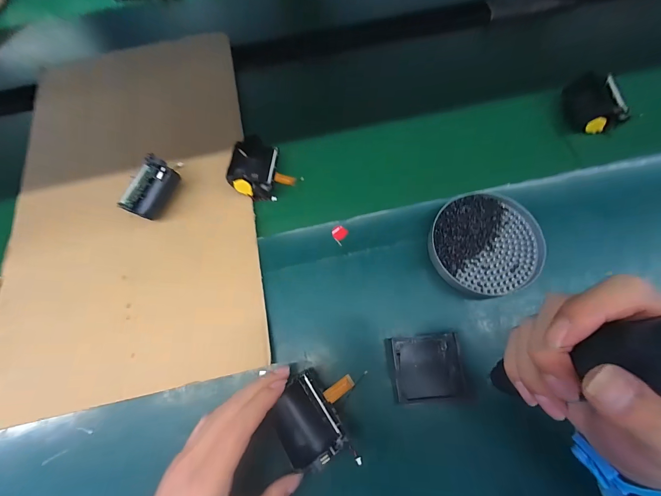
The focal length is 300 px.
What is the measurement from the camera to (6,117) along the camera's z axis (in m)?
0.50

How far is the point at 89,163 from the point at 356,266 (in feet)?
1.29

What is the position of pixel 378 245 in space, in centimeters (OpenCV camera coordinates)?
(5.5, -0.2, 33.9)

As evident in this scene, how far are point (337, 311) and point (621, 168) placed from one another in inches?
14.54

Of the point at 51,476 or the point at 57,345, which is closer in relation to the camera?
the point at 51,476

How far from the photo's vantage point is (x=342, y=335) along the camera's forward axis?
31.6 cm

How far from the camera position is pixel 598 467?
195mm

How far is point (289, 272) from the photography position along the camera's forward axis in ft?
1.09

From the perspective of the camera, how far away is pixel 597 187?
35.0cm

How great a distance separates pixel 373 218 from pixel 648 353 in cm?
24.7

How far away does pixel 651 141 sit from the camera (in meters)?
0.55

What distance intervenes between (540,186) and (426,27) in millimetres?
351

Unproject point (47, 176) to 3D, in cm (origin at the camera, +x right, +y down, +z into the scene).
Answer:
(-37.4, -9.4, 39.2)

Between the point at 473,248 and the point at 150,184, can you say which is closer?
the point at 473,248

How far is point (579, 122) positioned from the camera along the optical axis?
1.254 feet

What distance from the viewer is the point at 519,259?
0.32 m

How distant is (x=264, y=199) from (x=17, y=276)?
29.7 cm

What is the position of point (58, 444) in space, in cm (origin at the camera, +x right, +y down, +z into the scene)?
(-26.2, 18.9, 28.6)

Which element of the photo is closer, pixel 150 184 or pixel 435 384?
pixel 435 384

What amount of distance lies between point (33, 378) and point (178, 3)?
642mm

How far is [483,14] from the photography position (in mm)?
478
